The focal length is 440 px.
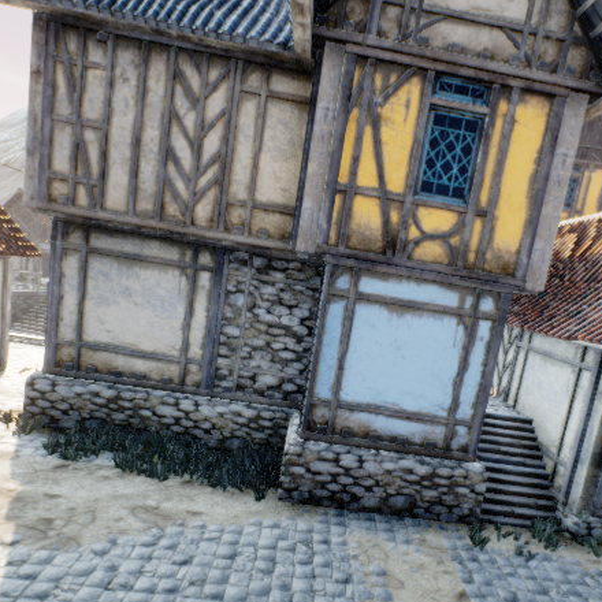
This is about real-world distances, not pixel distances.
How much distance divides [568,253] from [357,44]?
7.45m

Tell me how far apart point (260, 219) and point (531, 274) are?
4.60m

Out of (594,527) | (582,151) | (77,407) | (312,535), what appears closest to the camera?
(312,535)

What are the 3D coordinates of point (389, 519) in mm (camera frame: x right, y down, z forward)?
(1437, 3550, 6650)

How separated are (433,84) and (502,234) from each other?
2.48 metres

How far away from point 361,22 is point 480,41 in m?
1.76

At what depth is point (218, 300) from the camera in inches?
335

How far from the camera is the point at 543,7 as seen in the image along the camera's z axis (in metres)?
6.57

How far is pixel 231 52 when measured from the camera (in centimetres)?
768

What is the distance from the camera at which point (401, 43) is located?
665 cm

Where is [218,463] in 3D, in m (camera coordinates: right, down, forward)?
(-1.46, 2.94, 7.73)

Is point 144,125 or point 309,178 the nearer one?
point 309,178

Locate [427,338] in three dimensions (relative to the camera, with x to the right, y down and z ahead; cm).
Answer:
(206, 63, 689)

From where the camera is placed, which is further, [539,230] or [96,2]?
[96,2]

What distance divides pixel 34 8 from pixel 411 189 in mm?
6367

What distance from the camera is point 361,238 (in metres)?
6.92

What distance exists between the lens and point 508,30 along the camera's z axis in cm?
663

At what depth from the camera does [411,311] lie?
6.87 meters

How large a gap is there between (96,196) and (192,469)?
487 cm

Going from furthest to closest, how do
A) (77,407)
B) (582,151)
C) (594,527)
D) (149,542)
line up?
(582,151) > (77,407) > (594,527) > (149,542)

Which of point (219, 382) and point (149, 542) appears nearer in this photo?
point (149, 542)

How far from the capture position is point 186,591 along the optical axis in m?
4.67

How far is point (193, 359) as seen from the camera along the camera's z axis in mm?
8587
